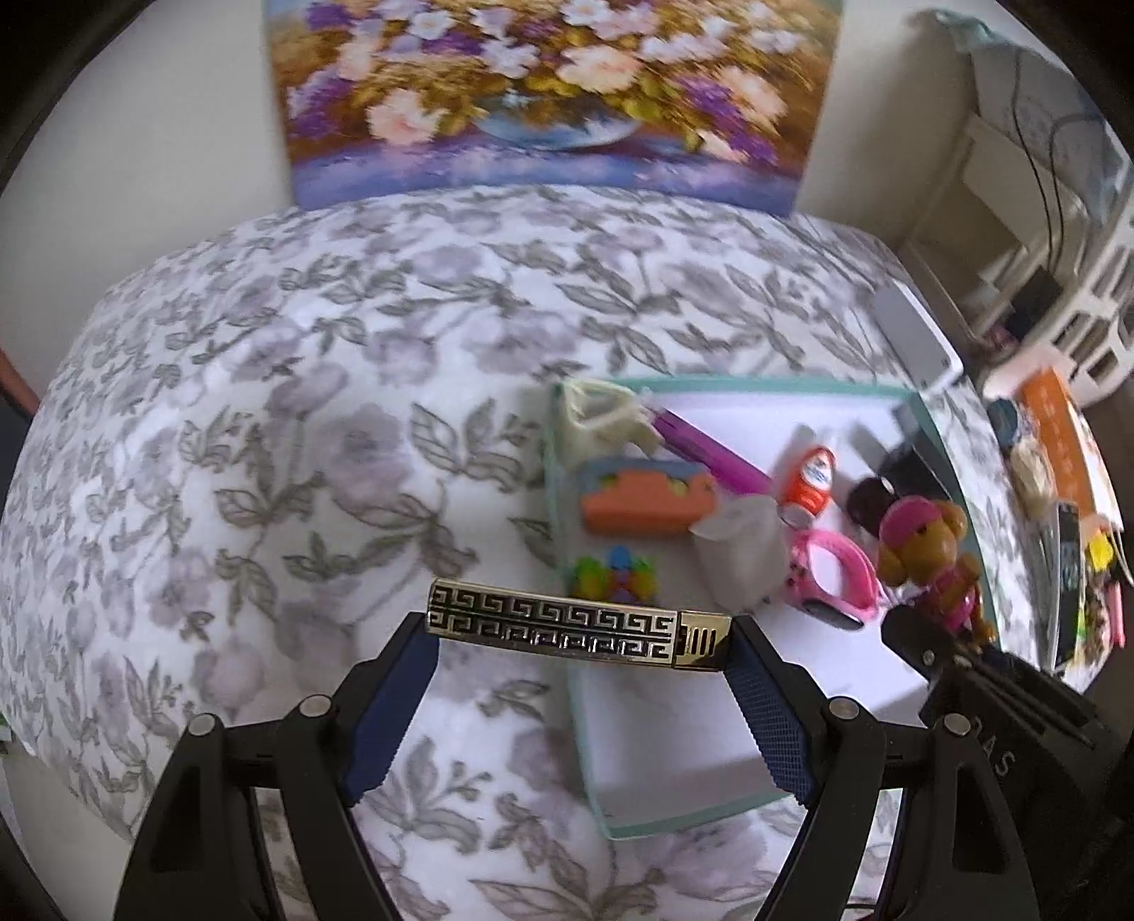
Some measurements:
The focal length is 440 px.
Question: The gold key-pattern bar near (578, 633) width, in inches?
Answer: 0.6 inches

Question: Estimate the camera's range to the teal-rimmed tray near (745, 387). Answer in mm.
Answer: 251 millimeters or so.

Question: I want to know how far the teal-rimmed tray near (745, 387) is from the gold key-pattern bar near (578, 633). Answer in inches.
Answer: Just about 8.2 inches.

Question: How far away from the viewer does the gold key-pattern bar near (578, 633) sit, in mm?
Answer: 103 millimeters.

